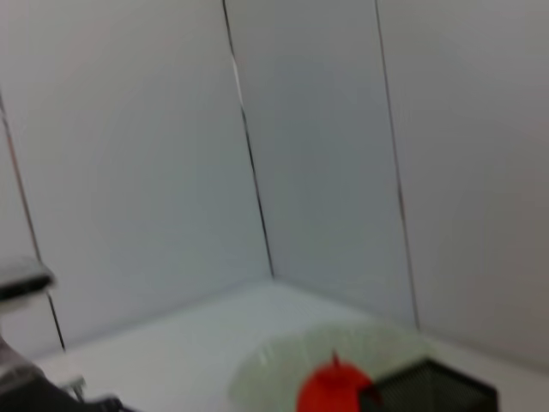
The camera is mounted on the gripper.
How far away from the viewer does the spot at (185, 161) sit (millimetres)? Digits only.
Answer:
946
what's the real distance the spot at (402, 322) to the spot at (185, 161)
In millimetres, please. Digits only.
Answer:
479
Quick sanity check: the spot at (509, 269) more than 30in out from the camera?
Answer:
No
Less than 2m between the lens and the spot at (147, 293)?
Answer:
Yes
